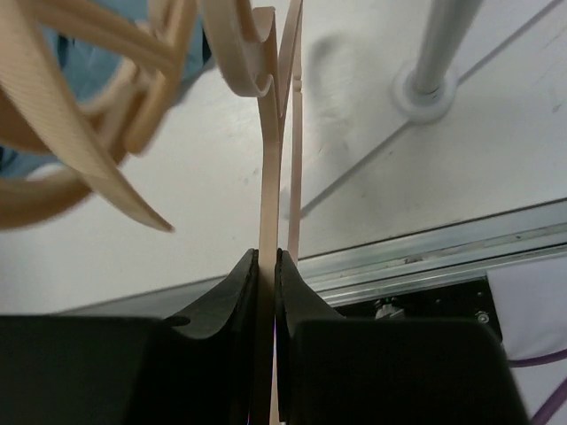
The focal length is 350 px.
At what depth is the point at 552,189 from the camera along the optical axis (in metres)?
0.32

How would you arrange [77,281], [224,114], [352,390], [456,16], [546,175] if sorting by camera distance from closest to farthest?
[352,390] → [456,16] → [546,175] → [224,114] → [77,281]

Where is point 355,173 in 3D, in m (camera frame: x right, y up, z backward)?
(0.075, 0.047, -0.365)

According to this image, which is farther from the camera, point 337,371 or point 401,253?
point 401,253

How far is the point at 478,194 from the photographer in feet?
1.11

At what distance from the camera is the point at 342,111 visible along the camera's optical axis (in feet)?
1.18

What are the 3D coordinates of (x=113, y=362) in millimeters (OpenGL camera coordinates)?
(-15, -13, -31)

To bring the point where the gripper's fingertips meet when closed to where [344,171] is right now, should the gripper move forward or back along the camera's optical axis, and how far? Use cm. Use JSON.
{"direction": "forward", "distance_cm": 20.8}

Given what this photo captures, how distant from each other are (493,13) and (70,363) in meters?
0.40

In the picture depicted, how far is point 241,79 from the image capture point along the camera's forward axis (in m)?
0.09

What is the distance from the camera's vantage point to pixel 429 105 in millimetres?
320

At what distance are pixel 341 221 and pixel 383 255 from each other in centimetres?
5.6

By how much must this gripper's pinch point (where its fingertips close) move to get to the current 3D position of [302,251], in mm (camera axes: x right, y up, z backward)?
(27, -22, -241)

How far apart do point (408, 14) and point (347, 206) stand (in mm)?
196

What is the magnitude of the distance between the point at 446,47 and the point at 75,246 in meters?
0.49

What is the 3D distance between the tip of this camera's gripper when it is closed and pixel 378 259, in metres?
0.24

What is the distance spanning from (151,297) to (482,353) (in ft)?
1.55

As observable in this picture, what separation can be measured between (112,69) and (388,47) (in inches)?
11.27

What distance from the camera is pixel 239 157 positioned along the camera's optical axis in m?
0.40

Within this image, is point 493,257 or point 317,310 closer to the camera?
point 317,310

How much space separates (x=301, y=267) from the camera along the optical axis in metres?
0.39

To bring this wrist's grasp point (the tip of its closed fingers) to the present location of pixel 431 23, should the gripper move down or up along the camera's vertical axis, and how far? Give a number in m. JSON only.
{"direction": "up", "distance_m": 0.123}

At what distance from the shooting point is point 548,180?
1.054ft

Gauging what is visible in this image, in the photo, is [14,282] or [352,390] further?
[14,282]

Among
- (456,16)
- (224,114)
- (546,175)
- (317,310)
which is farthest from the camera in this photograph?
(224,114)

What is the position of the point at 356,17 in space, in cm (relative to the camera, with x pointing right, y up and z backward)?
(7.3, 20.1, -34.5)

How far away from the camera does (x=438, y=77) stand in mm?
262
